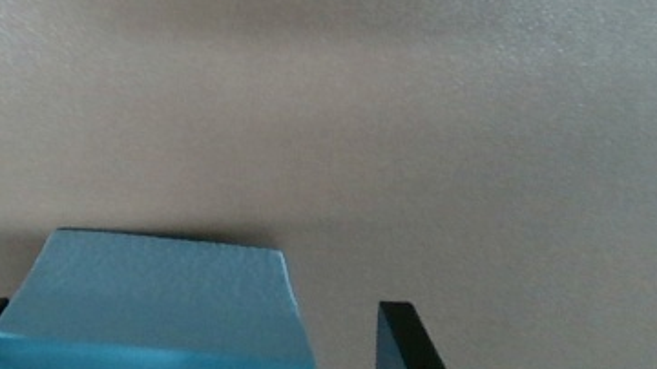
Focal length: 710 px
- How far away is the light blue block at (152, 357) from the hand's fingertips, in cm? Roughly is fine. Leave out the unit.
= 4
